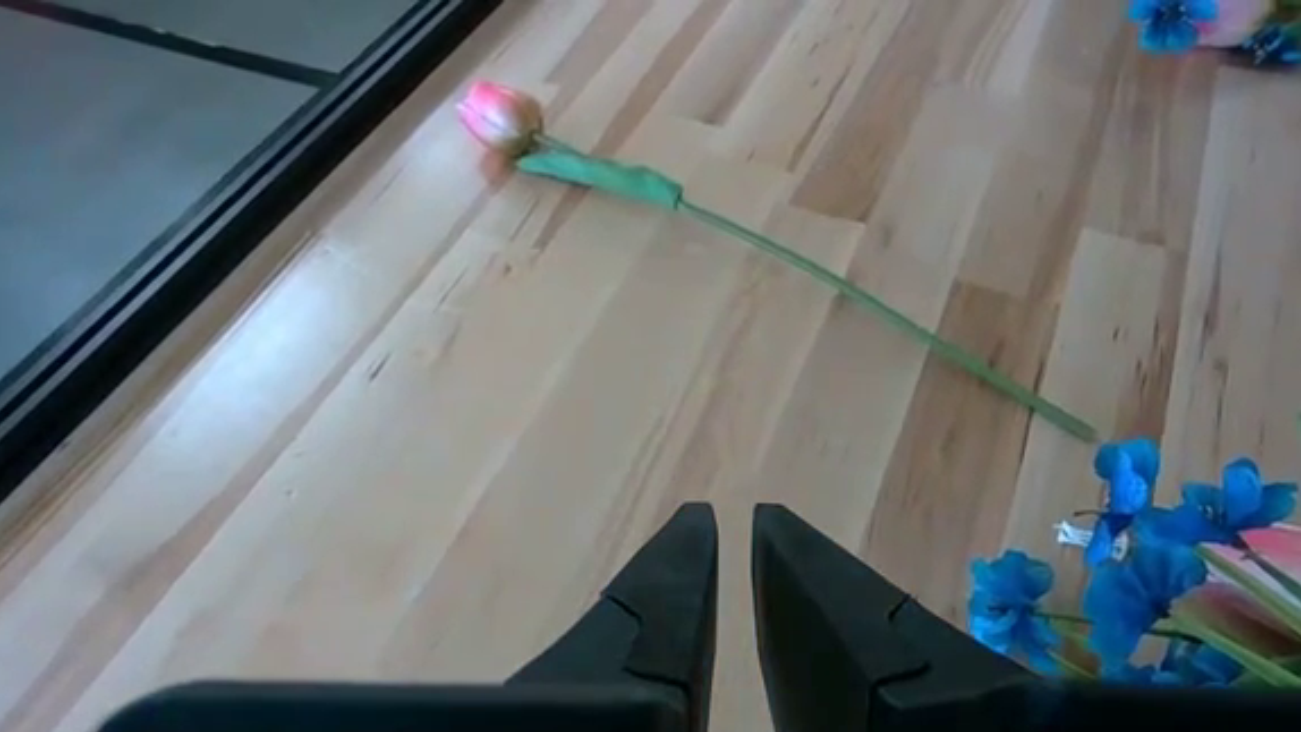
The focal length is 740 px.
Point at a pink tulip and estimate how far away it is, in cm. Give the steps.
Pixel: (502, 114)
Edge pixels: (466, 95), (534, 137)
Apparent span = √((534 - 466)² + (137 - 95)²) = 80 px
True span ≈ 4.0 cm
Distance from the camera = focal length · true span / apparent span = 740 · 4.0 / 80 = 37.0 cm
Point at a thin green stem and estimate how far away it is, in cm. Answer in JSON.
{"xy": [851, 291], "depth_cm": 31.5}
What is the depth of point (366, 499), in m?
0.282
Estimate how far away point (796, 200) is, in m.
0.350
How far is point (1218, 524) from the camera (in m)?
0.179
